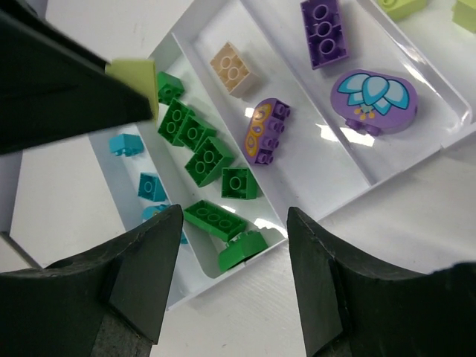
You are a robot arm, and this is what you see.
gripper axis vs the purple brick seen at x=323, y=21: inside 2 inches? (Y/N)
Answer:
N.
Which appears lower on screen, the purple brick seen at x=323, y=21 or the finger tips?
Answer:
The finger tips.
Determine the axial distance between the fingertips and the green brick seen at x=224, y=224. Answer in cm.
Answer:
7.8
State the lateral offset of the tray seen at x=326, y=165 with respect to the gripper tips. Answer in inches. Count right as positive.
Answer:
3.2
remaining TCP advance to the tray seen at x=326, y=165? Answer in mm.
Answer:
101
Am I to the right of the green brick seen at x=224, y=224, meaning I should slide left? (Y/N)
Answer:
Y.
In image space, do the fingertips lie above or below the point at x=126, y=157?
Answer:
Below.
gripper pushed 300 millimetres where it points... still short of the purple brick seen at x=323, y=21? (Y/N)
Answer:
N.
